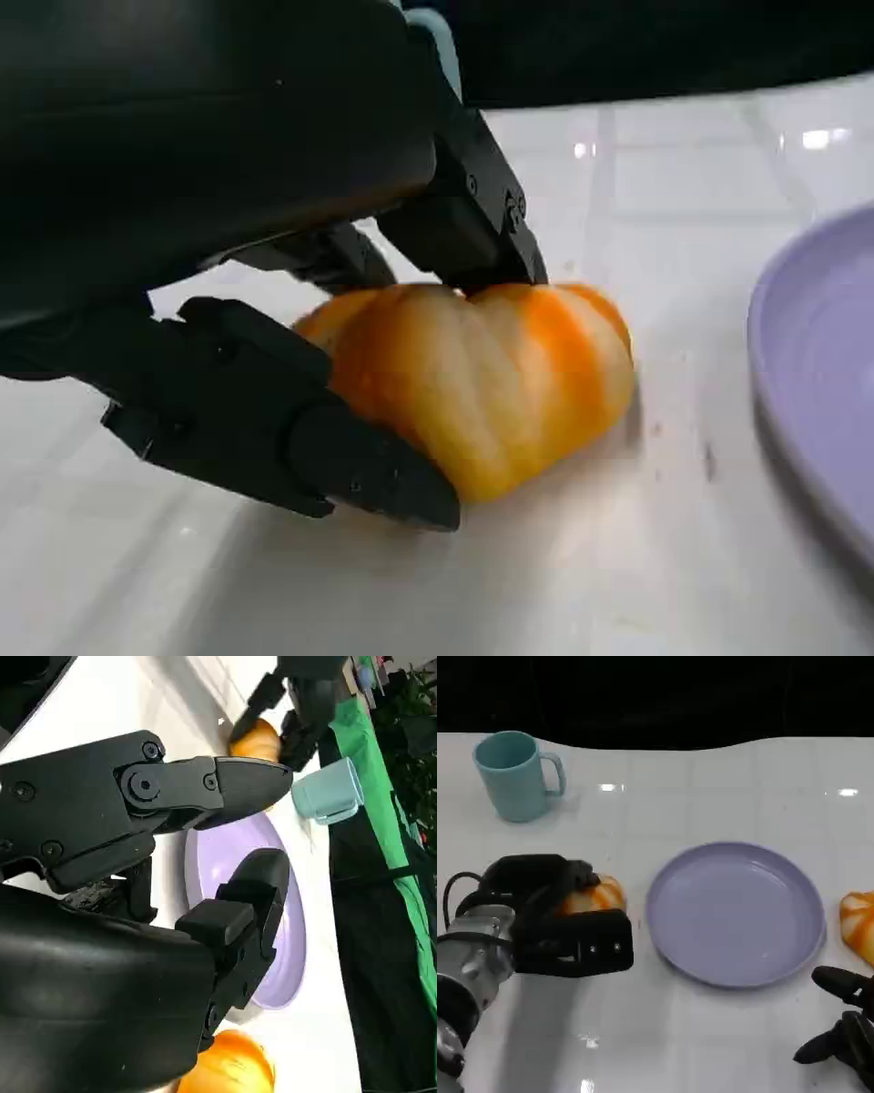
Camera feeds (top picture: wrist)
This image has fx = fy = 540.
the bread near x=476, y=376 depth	122 millimeters
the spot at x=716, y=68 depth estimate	537 millimeters
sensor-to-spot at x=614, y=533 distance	135 millimeters
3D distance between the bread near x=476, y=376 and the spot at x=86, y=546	131 millimeters
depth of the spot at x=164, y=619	136 millimeters
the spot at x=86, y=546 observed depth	158 millimeters
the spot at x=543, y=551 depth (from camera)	135 millimeters
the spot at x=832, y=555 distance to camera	122 millimeters
